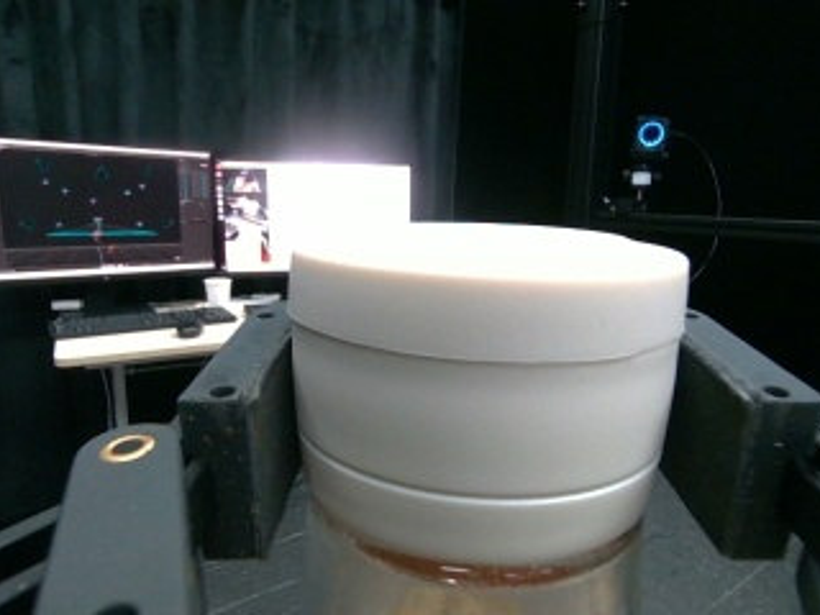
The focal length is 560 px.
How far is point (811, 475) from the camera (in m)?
0.07
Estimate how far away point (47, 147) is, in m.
1.27
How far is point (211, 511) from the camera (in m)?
0.07
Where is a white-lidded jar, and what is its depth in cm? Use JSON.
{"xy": [488, 334], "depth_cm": 5.8}
